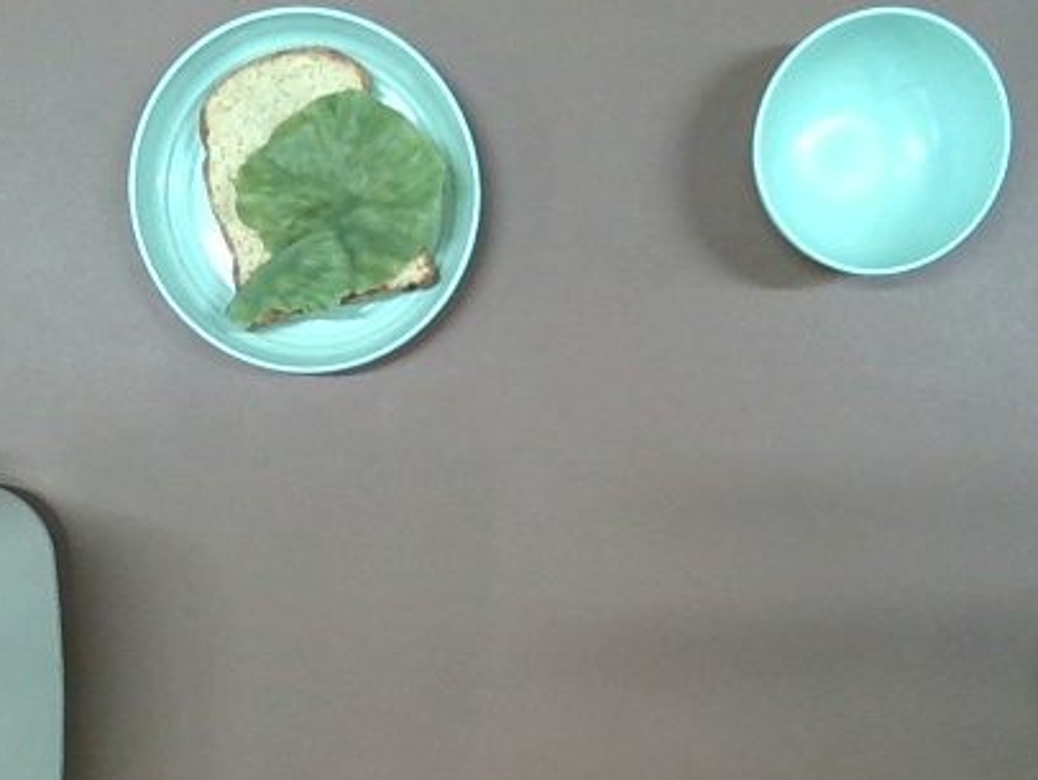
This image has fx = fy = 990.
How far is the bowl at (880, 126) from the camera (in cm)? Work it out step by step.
True span ≈ 13.5 cm
Opposite edges: (792, 51), (969, 228)
Span in pixels = √((969 - 792)² + (228 - 51)²) = 250 px
Depth = focal length × true span / span in pixels = 990 × 13.5 / 250 = 53.5 cm
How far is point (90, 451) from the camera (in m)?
0.611
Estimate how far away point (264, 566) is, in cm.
62.2
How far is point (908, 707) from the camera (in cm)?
63.0
